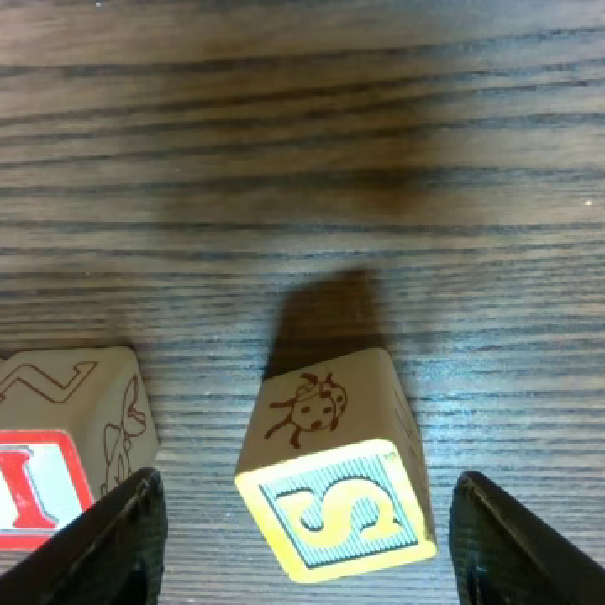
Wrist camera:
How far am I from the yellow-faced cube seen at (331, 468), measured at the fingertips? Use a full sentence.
The Euclidean distance from the gripper fingertips to the yellow-faced cube seen at (331, 468) is 8 mm.
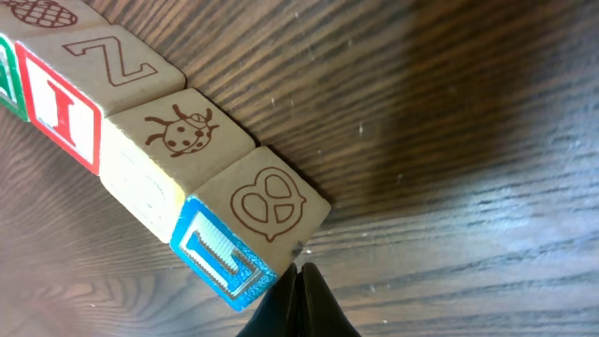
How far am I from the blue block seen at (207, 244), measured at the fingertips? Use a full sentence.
The Euclidean distance from the gripper fingertips to the blue block seen at (207, 244) is 30 mm.
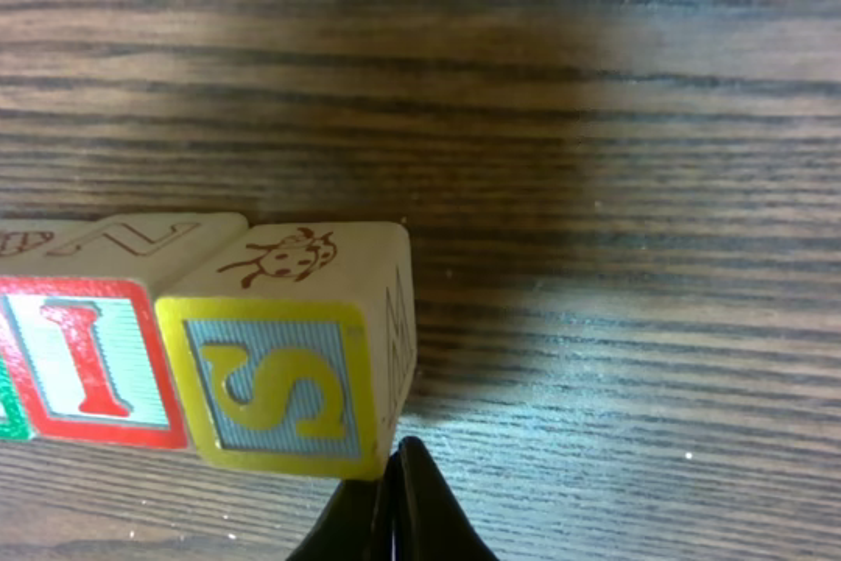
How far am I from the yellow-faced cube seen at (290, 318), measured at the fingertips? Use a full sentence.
The Euclidean distance from the gripper fingertips to the yellow-faced cube seen at (290, 318) is 44 mm.
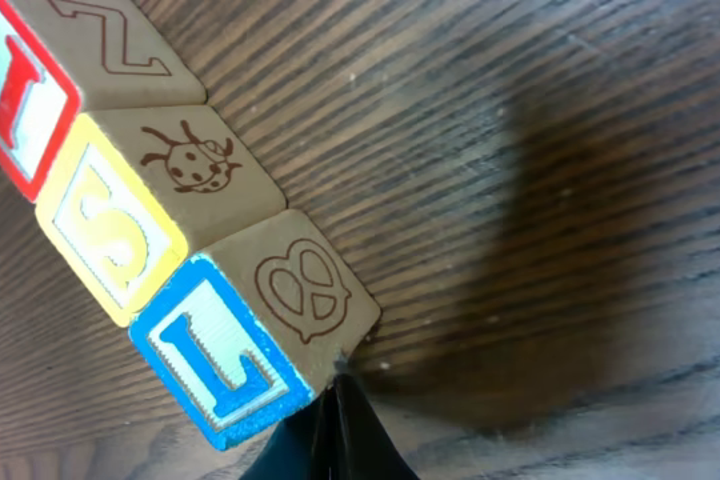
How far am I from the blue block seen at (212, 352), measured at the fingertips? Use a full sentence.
The Euclidean distance from the gripper fingertips to the blue block seen at (212, 352) is 33 mm.
